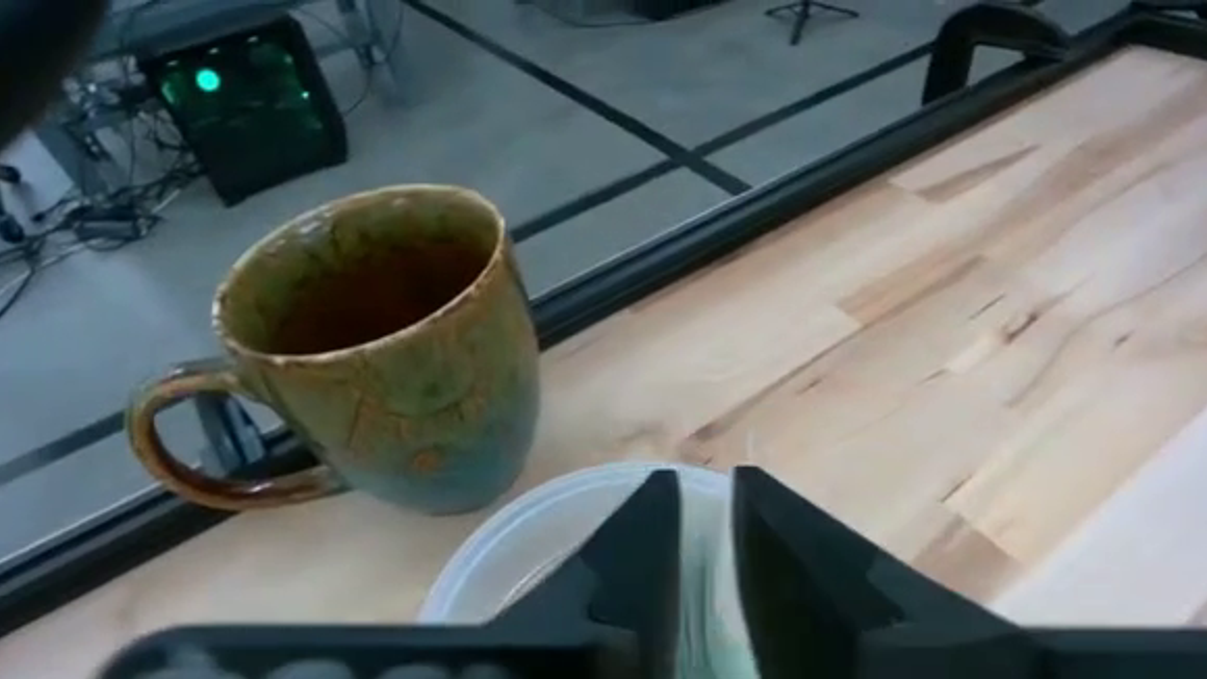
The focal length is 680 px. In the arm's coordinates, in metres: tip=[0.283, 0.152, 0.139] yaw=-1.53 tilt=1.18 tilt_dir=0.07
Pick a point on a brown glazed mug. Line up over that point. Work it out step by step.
Brown glazed mug: at (369, 313)
Where the gripper would land: below the image
Offset right in the image ≈ -0.132 m
Offset up in the image ≈ 0.156 m
Image right, in the arm's axes = (cos(yaw), sin(yaw)) = (cos(-1.53), sin(-1.53)) = (0.041, -0.999)
Image up, in the arm's axes = (-sin(yaw), cos(yaw)) = (0.999, 0.041)
Move = offset right × image right + offset up × image up = -0.132 × (0.041, -0.999) + 0.156 × (0.999, 0.041) = (0.150, 0.138) m
Goal = tip + move = (0.283, 0.152) + (0.150, 0.138) = (0.433, 0.290) m
Length of the move = √(0.150² + 0.138²) = 0.204 m
Lined up to begin with (within 0.02 m)? 0.204 ≥ 0.02, so no
